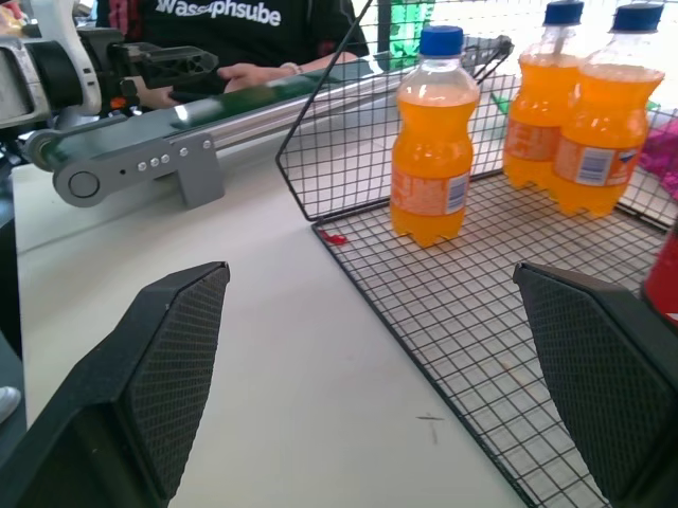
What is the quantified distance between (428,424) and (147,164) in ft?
1.030

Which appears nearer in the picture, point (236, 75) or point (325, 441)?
point (325, 441)

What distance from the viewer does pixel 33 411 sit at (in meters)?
0.240

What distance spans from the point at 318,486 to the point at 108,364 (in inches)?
6.58

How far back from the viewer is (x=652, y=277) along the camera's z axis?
19.9 centimetres

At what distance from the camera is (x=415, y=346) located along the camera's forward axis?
25.9 centimetres

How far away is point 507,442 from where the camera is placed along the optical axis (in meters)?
0.207

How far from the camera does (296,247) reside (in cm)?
35.2

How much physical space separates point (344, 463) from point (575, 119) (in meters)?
0.307

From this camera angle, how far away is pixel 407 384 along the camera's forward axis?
23.8 centimetres

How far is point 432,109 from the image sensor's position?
0.925 ft

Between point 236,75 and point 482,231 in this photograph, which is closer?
point 482,231

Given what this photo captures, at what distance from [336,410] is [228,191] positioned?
288mm

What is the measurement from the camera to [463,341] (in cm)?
26.1

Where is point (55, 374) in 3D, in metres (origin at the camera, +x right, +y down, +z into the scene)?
(-0.178, 0.077, 0.261)

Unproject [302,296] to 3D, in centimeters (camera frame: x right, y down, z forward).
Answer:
(-2.4, 3.2, 30.2)

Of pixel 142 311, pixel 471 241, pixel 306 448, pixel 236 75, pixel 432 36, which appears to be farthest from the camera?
pixel 236 75

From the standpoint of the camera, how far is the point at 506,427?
0.702 feet

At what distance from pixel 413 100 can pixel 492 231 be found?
0.135 metres

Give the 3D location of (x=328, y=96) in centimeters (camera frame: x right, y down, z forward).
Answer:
(-0.8, -17.7, 47.7)

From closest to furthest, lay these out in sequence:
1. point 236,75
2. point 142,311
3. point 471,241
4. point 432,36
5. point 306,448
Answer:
point 142,311 → point 306,448 → point 432,36 → point 471,241 → point 236,75

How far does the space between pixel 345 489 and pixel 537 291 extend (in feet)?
0.497

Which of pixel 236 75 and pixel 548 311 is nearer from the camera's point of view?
pixel 548 311
